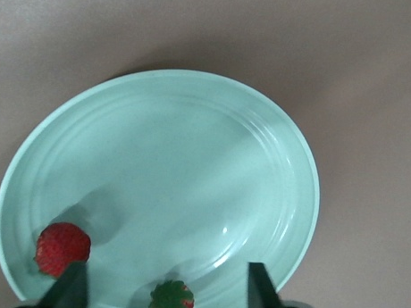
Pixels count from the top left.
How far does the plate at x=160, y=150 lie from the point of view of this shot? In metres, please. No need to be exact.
0.21 metres

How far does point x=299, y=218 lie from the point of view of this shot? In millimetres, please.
242 millimetres

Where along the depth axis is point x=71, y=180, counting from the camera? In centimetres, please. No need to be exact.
21 centimetres

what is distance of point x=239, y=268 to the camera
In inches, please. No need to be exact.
10 inches

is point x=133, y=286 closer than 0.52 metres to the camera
yes

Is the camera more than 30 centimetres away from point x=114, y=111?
no

